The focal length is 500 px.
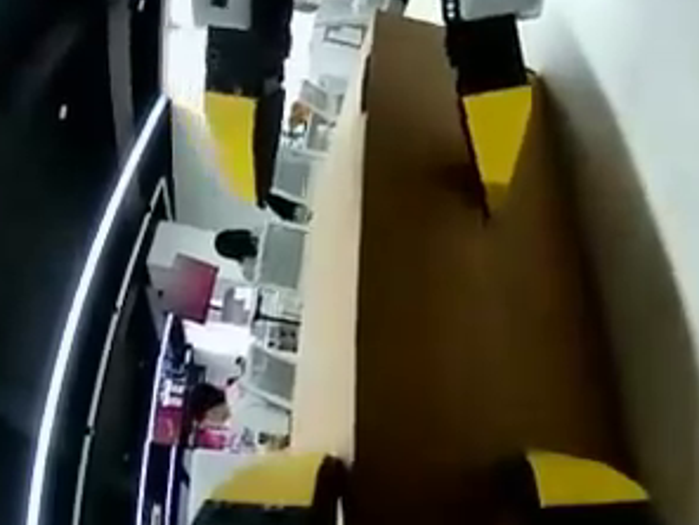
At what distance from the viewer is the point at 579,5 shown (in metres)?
0.208

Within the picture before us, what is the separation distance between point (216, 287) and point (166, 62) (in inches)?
122.01

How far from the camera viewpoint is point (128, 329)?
5662mm

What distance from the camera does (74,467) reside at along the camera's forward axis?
14.391ft

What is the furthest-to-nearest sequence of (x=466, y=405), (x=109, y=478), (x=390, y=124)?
(x=109, y=478), (x=390, y=124), (x=466, y=405)

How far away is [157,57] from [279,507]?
6004mm

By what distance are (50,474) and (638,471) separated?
5.234 metres

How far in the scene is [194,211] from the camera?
20.230ft

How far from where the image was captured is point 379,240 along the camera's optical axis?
0.149 metres

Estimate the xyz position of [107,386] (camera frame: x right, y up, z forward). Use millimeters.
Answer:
(-2828, -1432, 5173)

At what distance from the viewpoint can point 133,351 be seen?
5864 millimetres

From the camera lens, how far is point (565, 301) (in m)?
0.168

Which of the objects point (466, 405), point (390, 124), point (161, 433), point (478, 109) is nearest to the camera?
point (466, 405)

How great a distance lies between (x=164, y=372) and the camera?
3.400 m

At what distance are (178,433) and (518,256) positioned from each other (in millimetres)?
3591

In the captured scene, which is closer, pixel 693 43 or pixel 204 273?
pixel 693 43

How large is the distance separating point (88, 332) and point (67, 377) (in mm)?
626

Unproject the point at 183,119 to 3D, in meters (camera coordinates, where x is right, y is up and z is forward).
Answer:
(-2.042, 1.681, 5.618)

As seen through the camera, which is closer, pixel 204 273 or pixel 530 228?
pixel 530 228

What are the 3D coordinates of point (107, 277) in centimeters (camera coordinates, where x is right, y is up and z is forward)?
(-270.2, -19.1, 508.8)

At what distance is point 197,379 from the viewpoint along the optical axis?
3.436 meters

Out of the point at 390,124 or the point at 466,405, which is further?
the point at 390,124

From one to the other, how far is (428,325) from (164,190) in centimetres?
632.6
